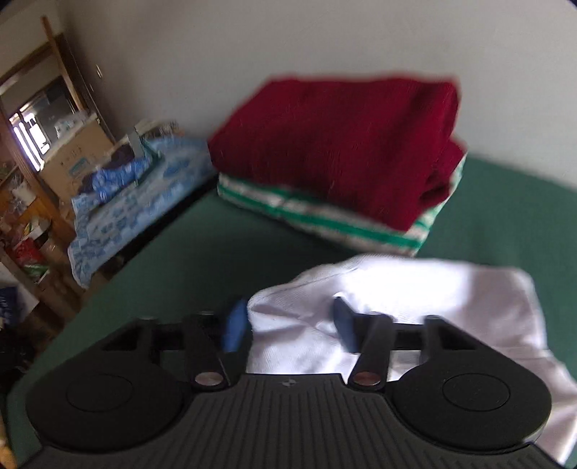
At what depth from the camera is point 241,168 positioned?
0.251m

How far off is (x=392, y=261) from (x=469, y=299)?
7.1 centimetres

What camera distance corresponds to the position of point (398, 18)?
22.2 cm

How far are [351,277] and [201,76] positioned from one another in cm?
60.6

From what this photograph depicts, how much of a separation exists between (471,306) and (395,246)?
0.246 feet

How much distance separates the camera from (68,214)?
0.828 metres

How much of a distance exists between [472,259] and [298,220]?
0.521 feet

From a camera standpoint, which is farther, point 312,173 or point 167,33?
point 167,33

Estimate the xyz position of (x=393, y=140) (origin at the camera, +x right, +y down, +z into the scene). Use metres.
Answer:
(0.067, -0.061, 0.152)

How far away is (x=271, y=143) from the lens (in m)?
0.212

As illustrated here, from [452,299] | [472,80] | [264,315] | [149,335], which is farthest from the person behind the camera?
[472,80]

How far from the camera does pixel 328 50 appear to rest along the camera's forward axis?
32.1cm

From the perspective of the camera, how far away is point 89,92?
1084 millimetres

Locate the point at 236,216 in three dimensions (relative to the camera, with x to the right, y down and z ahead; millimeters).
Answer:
(-60, -26, 321)

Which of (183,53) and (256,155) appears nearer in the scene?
(256,155)

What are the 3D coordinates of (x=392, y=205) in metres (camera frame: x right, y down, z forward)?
(0.067, -0.021, 0.162)

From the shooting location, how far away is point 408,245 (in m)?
0.187

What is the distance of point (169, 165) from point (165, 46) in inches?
12.78

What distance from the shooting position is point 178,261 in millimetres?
293

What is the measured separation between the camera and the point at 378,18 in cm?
23.8

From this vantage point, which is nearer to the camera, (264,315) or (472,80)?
(264,315)

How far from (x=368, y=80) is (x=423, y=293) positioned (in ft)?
0.589

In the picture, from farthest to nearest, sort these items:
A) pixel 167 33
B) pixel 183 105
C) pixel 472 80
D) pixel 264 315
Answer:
1. pixel 183 105
2. pixel 167 33
3. pixel 472 80
4. pixel 264 315
